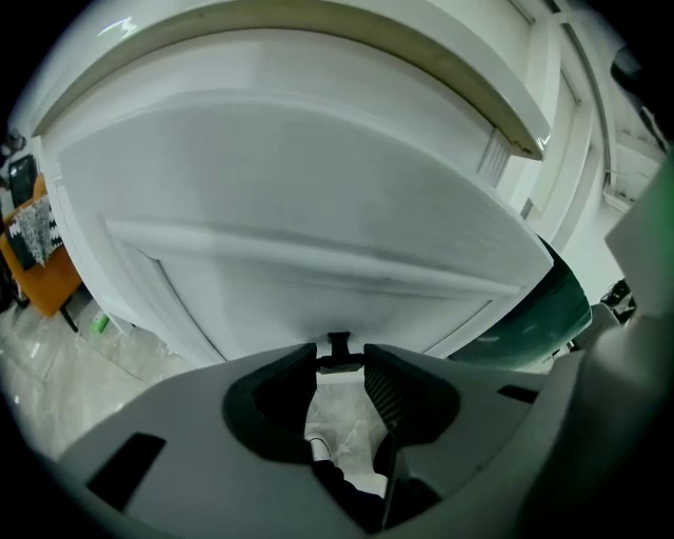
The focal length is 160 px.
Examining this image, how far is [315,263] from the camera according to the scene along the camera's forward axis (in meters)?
0.067

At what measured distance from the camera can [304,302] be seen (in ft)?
0.277

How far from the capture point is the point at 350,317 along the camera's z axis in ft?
0.314

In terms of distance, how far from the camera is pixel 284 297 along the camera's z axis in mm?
81

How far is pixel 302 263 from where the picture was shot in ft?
0.219

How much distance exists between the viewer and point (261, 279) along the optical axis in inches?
2.82

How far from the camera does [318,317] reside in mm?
94

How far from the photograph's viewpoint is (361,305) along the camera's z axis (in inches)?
3.56

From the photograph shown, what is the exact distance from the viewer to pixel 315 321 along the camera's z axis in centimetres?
9.6
